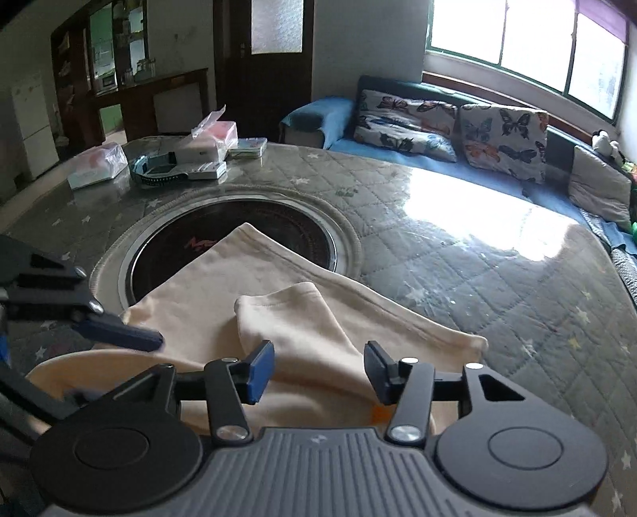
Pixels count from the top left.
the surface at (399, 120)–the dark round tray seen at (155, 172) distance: 1.510 metres
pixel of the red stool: Can't see any red stool
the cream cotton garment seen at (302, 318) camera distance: 0.238 metres
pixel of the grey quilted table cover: (457, 254)
